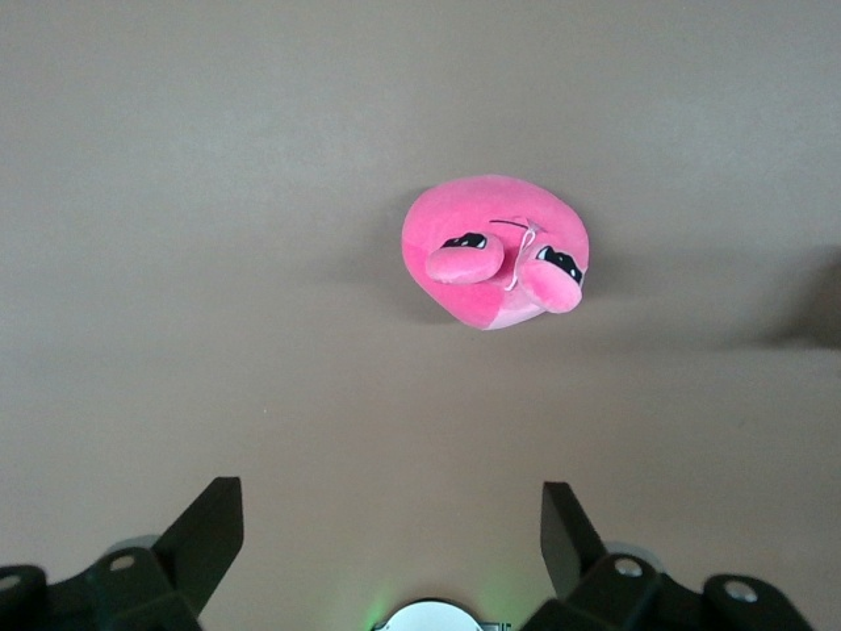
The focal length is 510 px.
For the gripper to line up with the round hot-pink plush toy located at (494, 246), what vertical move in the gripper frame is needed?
You need 9.9cm up.

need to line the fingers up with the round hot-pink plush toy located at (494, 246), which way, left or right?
Pretty sure it's right.

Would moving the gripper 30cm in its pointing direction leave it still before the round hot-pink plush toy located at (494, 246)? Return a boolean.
False

